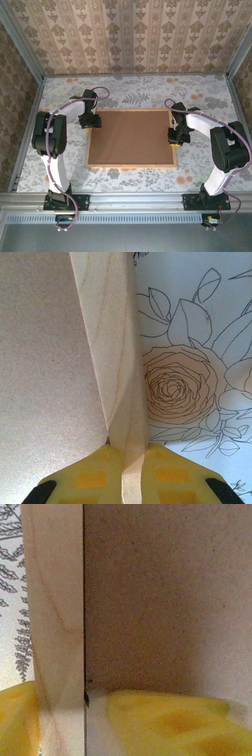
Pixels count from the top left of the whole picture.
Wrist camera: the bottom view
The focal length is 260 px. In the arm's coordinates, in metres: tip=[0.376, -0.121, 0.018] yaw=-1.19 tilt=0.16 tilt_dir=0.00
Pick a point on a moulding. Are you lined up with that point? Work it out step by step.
Moulding: at (55, 573)
Where the gripper would land: (101, 692)
Gap right in the image: about -0.012 m
Gap up in the image: about 0.047 m
Image right, in the arm's axes = (cos(yaw), sin(yaw)) = (cos(-1.19), sin(-1.19)) = (0.372, -0.928)
Image up, in the arm's axes = (-sin(yaw), cos(yaw)) = (0.928, 0.372)
Move = gap right * image right + gap up * image up = -0.012 * (0.372, -0.928) + 0.047 * (0.928, 0.372) = (0.039, 0.029) m
Target = tip + move = (0.376, -0.121) + (0.039, 0.029) = (0.415, -0.092) m
Length of the move = sqrt(0.039^2 + 0.029^2) = 0.049 m
Lined up (within 0.02 m)? 0.049 >= 0.02, so no
